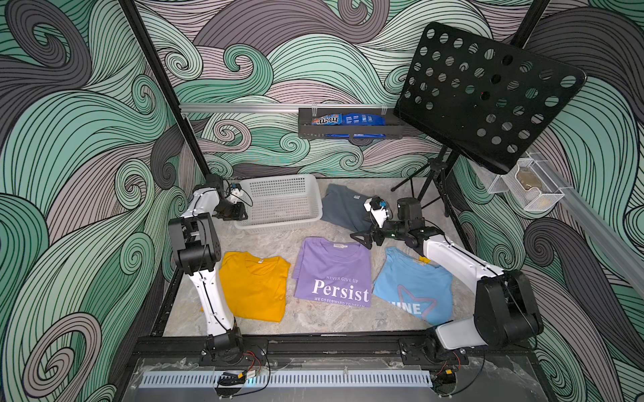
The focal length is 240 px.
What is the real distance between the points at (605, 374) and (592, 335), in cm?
8.1
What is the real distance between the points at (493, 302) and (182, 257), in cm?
64.0
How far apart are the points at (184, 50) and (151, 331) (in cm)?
96.1
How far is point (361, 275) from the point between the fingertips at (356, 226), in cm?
19.7
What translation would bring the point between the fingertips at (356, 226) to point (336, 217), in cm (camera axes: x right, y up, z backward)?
-5.0, 1.5, -20.3
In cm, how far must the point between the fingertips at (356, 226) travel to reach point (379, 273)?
21.5
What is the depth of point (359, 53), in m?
0.835
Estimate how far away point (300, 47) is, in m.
0.829
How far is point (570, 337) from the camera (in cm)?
64.9
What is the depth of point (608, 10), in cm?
56.2
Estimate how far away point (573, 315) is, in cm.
64.2
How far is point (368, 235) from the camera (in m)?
0.744
